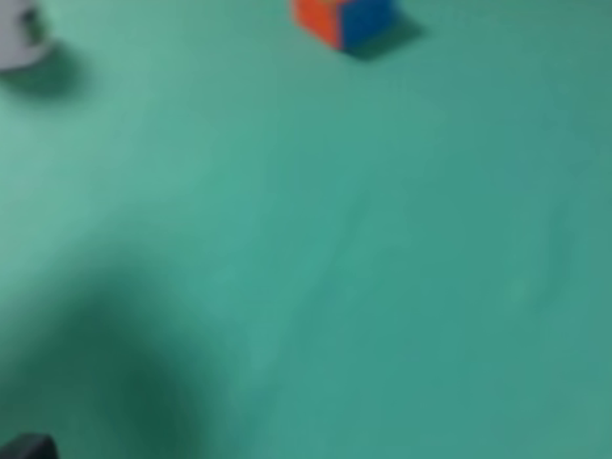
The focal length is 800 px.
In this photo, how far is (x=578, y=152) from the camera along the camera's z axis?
0.533m

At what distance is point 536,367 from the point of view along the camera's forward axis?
0.422 meters

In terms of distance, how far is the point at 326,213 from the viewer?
511mm

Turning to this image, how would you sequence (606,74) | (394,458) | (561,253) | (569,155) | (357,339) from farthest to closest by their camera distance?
(606,74)
(569,155)
(561,253)
(357,339)
(394,458)

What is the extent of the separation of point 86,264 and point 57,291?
0.081ft

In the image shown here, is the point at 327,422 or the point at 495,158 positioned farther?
the point at 495,158

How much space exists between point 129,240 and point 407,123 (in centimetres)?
20.8

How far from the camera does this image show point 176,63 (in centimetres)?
62.6

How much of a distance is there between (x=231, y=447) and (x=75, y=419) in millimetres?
85

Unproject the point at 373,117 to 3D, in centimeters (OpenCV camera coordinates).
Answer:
(4.8, -8.0, 57.1)

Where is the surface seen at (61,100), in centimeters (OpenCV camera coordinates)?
(-17.9, -9.4, 60.3)

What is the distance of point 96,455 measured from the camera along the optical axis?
407 mm

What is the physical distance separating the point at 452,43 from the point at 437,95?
2.52 inches

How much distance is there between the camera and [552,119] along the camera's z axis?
557 mm

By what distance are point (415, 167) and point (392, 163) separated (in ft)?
0.053

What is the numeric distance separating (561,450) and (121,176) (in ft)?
1.074

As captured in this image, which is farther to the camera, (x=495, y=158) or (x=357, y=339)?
(x=495, y=158)

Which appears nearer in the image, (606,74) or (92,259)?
(92,259)

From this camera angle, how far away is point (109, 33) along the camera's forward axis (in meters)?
0.656

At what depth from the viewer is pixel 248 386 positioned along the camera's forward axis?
428mm

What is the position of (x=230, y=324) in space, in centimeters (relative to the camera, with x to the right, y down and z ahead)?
(-4.3, 5.4, 45.6)

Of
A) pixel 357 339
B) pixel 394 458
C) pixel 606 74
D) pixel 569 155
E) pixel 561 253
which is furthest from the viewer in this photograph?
pixel 606 74

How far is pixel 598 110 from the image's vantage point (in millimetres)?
561
